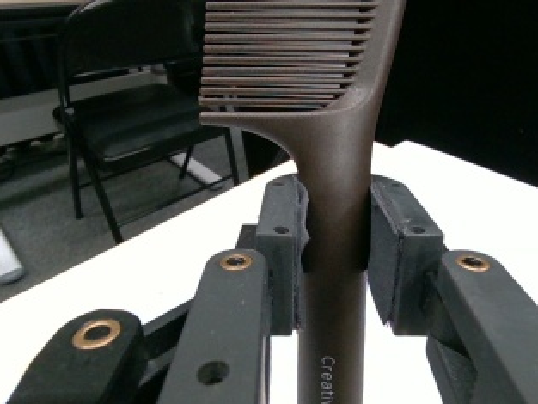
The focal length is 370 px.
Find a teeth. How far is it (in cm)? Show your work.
Location: (284, 45)
Edge pixels: (205, 55), (361, 55)
Size in pixels = 361 - 205 = 156 px
Actual size ≈ 4.0 cm
Depth = focal length × actual size / size in pixels = 370 × 4.0 / 156 = 9.5 cm
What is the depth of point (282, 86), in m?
0.096
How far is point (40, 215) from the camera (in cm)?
140.5
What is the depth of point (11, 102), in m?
1.291
